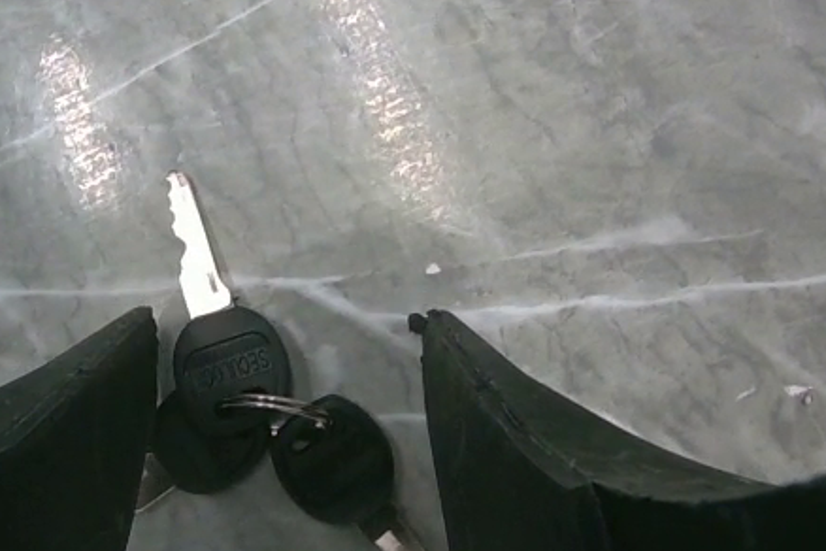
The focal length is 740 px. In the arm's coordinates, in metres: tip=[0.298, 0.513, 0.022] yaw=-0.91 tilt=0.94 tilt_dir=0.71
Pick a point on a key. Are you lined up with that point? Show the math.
Key: at (336, 468)
Where the gripper would land, going straight down: (286, 318)
Gap right in the picture ≈ 0.011 m
Gap up in the picture ≈ -0.029 m
Picture right, in the arm's axes = (cos(yaw), sin(yaw)) = (cos(-0.91), sin(-0.91)) = (0.614, -0.790)
Picture up, in the arm's axes = (-sin(yaw), cos(yaw)) = (0.790, 0.614)
Move = gap right · picture right + gap up · picture up = 0.011 · (0.614, -0.790) + (-0.029) · (0.790, 0.614) = (-0.016, -0.026) m
Target = tip + move = (0.298, 0.513) + (-0.016, -0.026) = (0.282, 0.487) m
Distance to move = √((-0.016)² + (-0.026)²) = 0.031 m
Lined up (within 0.02 m)? 0.031 ≥ 0.02, so no
